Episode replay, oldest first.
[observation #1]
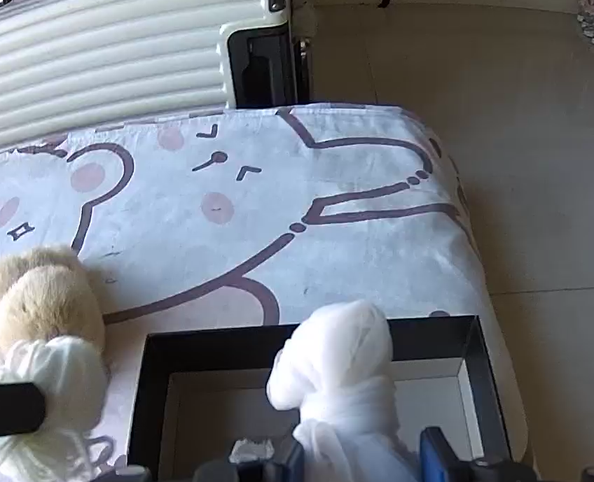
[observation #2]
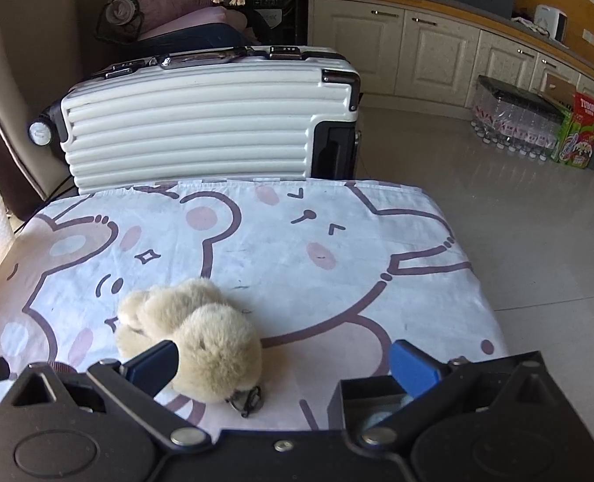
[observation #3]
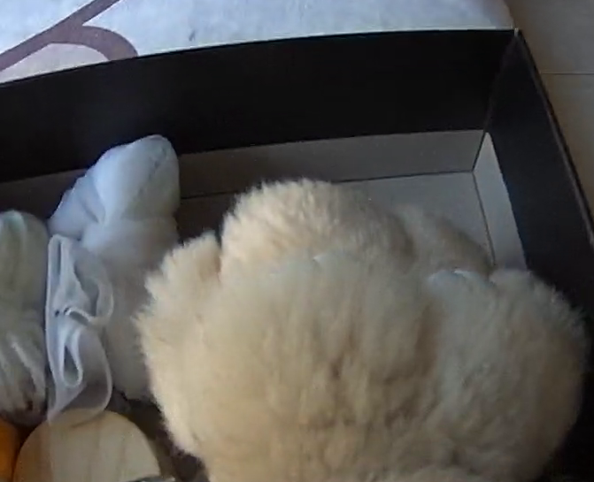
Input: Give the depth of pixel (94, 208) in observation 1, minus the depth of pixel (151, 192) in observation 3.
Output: 10.8 in.
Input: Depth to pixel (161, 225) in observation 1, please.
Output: About 15.6 in.
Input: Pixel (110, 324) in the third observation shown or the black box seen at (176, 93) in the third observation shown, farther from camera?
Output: The black box seen at (176, 93) in the third observation shown.
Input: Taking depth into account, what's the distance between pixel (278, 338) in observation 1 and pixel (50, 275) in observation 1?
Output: About 5.6 in.
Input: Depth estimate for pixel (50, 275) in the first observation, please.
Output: About 11.1 in.
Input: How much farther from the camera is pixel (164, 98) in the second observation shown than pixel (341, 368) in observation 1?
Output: 10.1 in.
